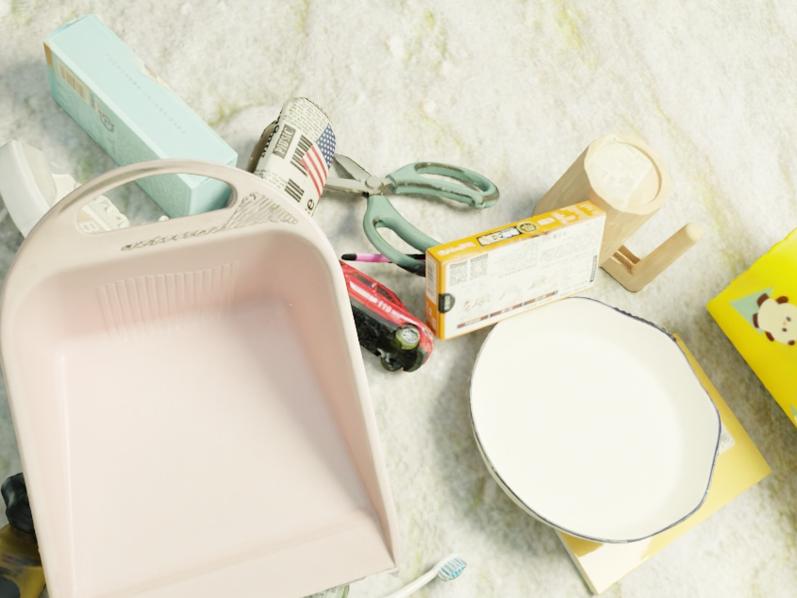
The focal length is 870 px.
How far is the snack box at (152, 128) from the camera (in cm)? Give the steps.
Opposite edges: (51, 32), (224, 205)
Real size ≈ 19.6 cm
Size in pixels = √((224 − 51)² + (205 − 32)²) = 245 px
Distance from the camera = focal length × real size ÷ size in pixels = 870 × 19.6 ÷ 245 = 69.6 cm
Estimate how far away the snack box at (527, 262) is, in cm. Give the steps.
Opposite edges: (425, 297), (601, 242)
Real size ≈ 14.7 cm
Size in pixels = √((601 − 425)² + (297 − 242)²) = 184 px
Distance from the camera = focal length × real size ÷ size in pixels = 870 × 14.7 ÷ 184 = 69.5 cm
